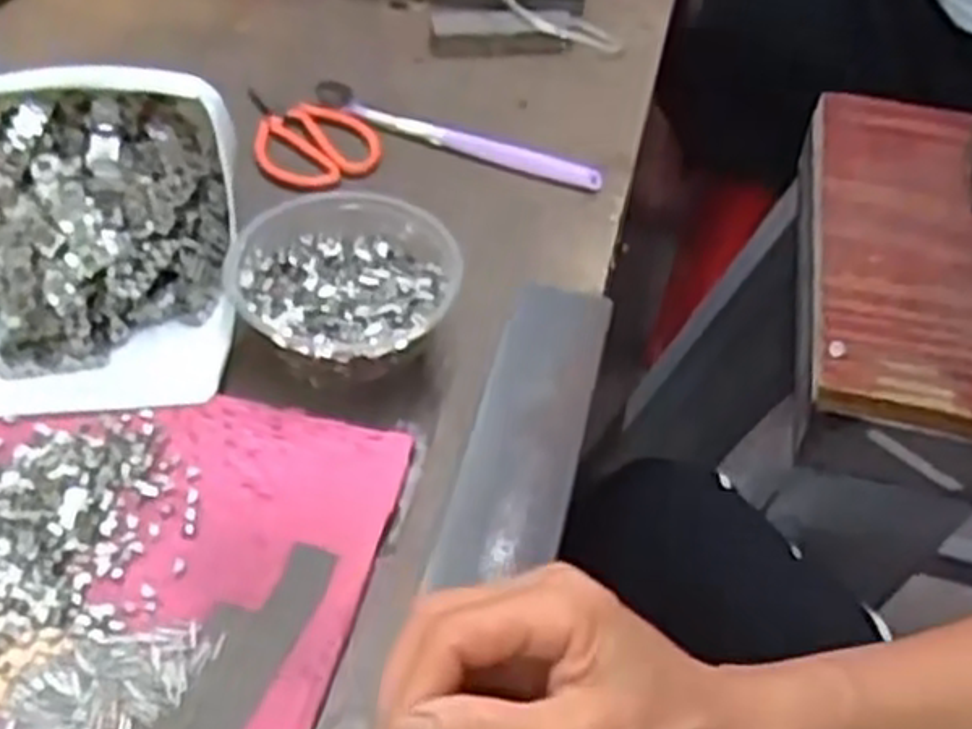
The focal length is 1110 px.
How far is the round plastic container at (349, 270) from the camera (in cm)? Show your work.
Opposite edges: (232, 280), (462, 280)
True size parallel to the image plane ≈ 10.7 cm
Size in the image = 462 − 232 = 230 px
Depth = focal length × true size / size in the image = 1110 × 10.7 / 230 = 51.6 cm
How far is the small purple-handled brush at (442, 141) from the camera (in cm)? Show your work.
Opposite edges: (316, 92), (603, 187)
True size parallel to the image plane ≈ 17.9 cm
Size in the image = √((603 − 316)² + (187 − 92)²) = 302 px
Depth = focal length × true size / size in the image = 1110 × 17.9 / 302 = 65.8 cm
